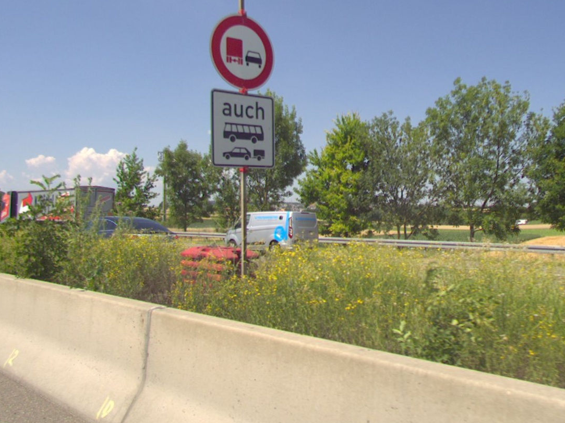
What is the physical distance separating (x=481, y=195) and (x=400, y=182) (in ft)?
17.5

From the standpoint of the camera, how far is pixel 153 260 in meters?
6.39

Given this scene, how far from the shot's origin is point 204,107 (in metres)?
5.01

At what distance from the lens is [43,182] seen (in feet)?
19.2

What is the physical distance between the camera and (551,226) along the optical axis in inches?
867

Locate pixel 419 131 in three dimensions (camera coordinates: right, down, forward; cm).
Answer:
(750, -429, 2788)

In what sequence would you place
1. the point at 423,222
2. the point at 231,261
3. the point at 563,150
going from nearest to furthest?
the point at 231,261, the point at 563,150, the point at 423,222

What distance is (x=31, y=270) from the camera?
8271mm

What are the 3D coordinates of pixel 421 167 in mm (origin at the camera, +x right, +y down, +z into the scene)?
(8091, -2484, 29525)

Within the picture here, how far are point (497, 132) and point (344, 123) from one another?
10217 mm

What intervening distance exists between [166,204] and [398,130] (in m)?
24.5

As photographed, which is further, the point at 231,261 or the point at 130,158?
the point at 130,158

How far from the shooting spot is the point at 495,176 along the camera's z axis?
25014 millimetres

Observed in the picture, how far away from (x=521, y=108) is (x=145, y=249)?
2259 centimetres

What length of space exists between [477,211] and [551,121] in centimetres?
532

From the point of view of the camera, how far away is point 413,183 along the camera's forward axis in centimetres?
2722

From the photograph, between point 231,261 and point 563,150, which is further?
point 563,150

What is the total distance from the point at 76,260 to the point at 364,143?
24370 mm

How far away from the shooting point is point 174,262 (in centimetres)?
661

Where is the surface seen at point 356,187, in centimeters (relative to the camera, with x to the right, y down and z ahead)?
(437, -139, 3041)

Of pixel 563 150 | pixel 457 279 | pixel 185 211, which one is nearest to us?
pixel 457 279

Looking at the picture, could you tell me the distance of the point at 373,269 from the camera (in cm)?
1759

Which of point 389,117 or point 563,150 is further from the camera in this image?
point 389,117
